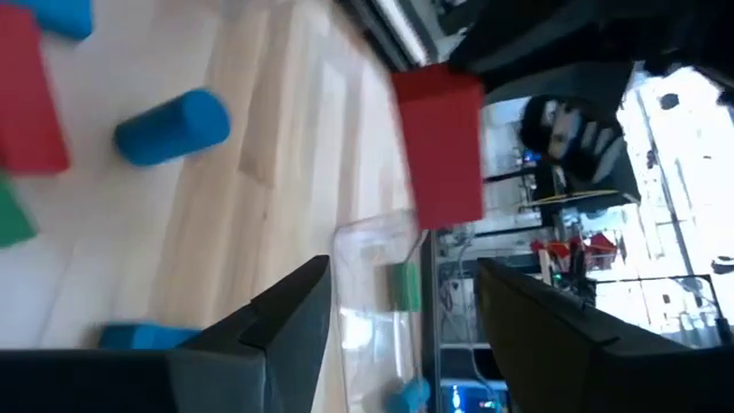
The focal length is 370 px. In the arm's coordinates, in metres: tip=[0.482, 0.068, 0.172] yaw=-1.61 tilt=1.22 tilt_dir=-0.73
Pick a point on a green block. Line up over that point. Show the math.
Green block: at (16, 228)
Going straight down, the gripper lands at: (104, 315)
Gap right in the image ≈ -0.049 m
Gap up in the image ≈ 0.027 m
Image right, in the arm's axes = (cos(yaw), sin(yaw)) = (cos(-1.61), sin(-1.61)) = (-0.039, -0.999)
Image up, in the arm's axes = (-sin(yaw), cos(yaw)) = (0.999, -0.039)
Move = gap right · image right + gap up · image up = -0.049 · (-0.039, -0.999) + 0.027 · (0.999, -0.039) = (0.029, 0.048) m
Goal = tip + move = (0.482, 0.068) + (0.029, 0.048) = (0.511, 0.116) m
Length of the move = √(0.029² + 0.048²) = 0.056 m
Lined up before moving (within 0.02 m)? 0.056 ≥ 0.02, so no
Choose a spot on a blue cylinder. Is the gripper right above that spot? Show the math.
Blue cylinder: at (181, 126)
Going straight down, the gripper lands at: (104, 315)
Gap right in the image ≈ -0.017 m (measured parallel to the ground, though from here the point appears right of the landing spot)
Gap up in the image ≈ 0.084 m
Image right, in the arm's axes = (cos(yaw), sin(yaw)) = (cos(-1.61), sin(-1.61)) = (-0.039, -0.999)
Image up, in the arm's axes = (-sin(yaw), cos(yaw)) = (0.999, -0.039)
Move = gap right · image right + gap up · image up = -0.017 · (-0.039, -0.999) + 0.084 · (0.999, -0.039) = (0.085, 0.014) m
Goal = tip + move = (0.482, 0.068) + (0.085, 0.014) = (0.567, 0.082) m
Length of the move = √(0.085² + 0.014²) = 0.086 m
Lined up (within 0.02 m)? 0.086 ≥ 0.02, so no
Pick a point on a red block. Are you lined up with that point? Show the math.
Red block: at (439, 93)
Going straight down, the gripper lands at: (104, 315)
Gap right in the image ≈ -0.001 m
Gap up in the image ≈ 0.060 m
Image right, in the arm's axes = (cos(yaw), sin(yaw)) = (cos(-1.61), sin(-1.61)) = (-0.039, -0.999)
Image up, in the arm's axes = (-sin(yaw), cos(yaw)) = (0.999, -0.039)
Move = gap right · image right + gap up · image up = -0.001 · (-0.039, -0.999) + 0.060 · (0.999, -0.039) = (0.060, -0.001) m
Goal = tip + move = (0.482, 0.068) + (0.060, -0.001) = (0.542, 0.067) m
Length of the move = √(0.060² + (-0.001)²) = 0.060 m
Lined up (within 0.02 m)? 0.060 ≥ 0.02, so no
